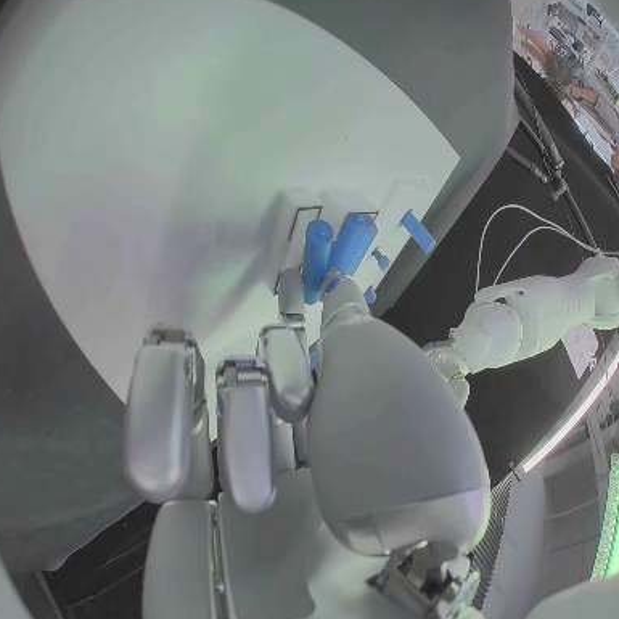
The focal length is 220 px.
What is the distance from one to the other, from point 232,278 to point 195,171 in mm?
63

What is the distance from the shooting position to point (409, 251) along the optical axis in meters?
0.41

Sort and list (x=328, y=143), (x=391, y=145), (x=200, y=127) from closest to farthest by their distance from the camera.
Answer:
(x=200, y=127) < (x=328, y=143) < (x=391, y=145)

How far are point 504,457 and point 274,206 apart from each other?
4.273 ft

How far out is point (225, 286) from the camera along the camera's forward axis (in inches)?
5.05

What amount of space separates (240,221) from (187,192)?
0.03 meters

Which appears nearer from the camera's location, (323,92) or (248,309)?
(323,92)

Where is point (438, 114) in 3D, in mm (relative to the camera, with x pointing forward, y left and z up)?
(140, -105, 138)

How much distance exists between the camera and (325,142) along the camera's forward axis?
4.02 inches

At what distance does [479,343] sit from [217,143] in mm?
366

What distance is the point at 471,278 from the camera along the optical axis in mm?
588

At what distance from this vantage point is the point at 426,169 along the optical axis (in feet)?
0.64

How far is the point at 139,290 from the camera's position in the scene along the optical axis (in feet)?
0.28

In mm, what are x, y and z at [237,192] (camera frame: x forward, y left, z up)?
(91, 33, 43)

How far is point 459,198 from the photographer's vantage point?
15.53 inches

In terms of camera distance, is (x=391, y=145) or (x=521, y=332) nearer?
(x=391, y=145)

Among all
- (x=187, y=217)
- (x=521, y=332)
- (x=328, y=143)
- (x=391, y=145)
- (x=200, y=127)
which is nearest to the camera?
(x=200, y=127)

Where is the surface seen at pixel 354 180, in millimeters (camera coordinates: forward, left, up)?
(139, -30, 72)

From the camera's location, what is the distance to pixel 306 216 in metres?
0.12

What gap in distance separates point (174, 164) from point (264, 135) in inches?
1.45

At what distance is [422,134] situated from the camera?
0.15m

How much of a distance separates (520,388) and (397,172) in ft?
3.68

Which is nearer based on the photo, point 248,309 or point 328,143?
point 328,143
